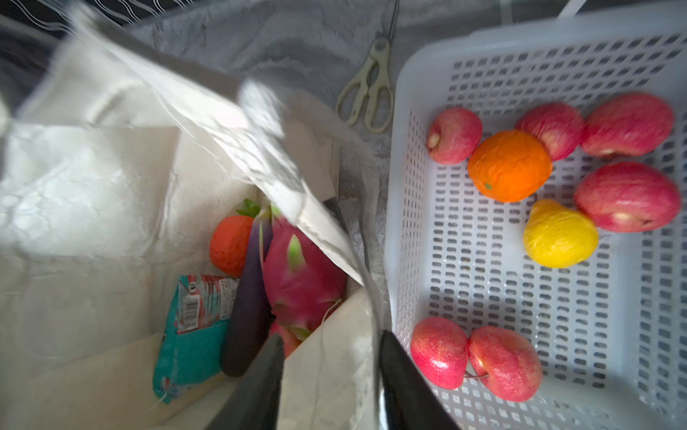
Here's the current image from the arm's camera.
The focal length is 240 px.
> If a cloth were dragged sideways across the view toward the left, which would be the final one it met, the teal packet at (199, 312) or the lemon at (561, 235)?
The teal packet.
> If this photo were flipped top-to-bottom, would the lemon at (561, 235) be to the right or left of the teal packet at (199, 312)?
Right.
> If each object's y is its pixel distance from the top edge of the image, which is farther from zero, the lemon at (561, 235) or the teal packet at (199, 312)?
The teal packet.
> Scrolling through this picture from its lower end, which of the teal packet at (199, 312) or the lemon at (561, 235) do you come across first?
The teal packet.
